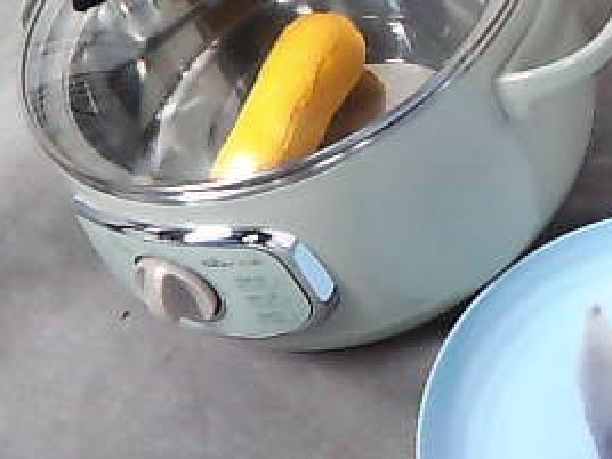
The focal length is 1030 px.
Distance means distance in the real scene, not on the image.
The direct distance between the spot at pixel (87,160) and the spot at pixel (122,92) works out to 3.2 inches.
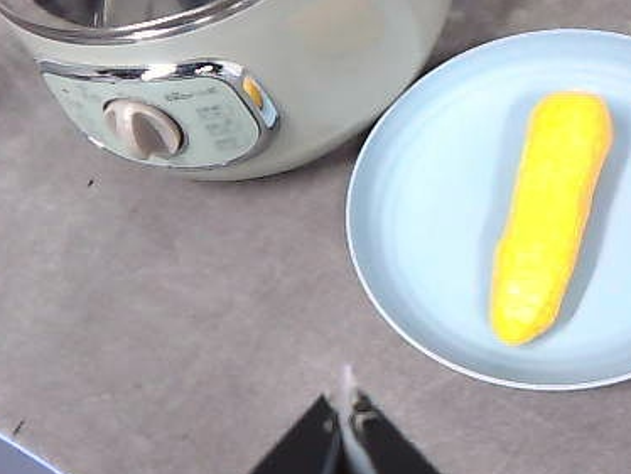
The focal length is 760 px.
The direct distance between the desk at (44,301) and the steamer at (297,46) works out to 8.9 inches.
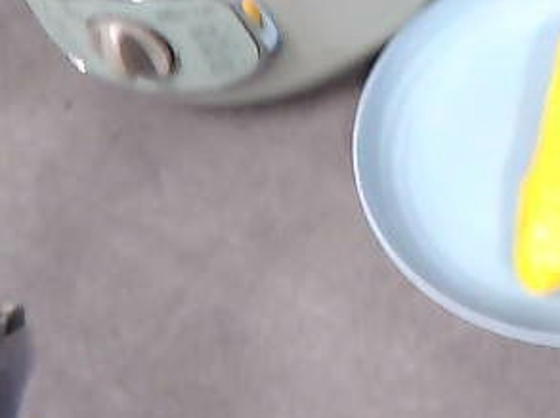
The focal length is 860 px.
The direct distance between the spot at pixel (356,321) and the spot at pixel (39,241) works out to 7.1 inches.
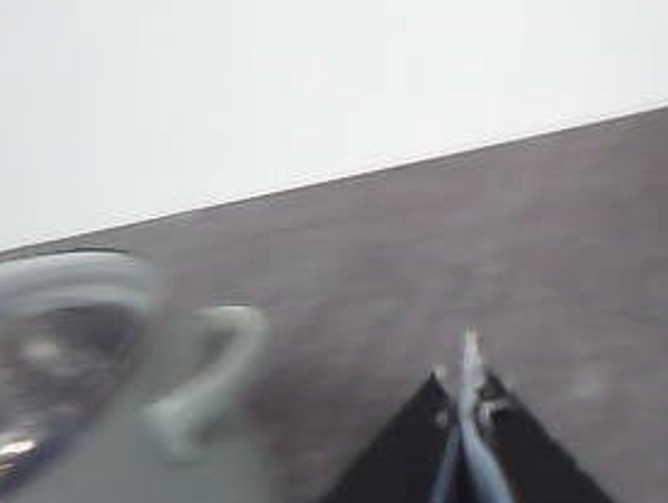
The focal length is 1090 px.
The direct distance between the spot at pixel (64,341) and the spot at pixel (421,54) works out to 16.0 inches.
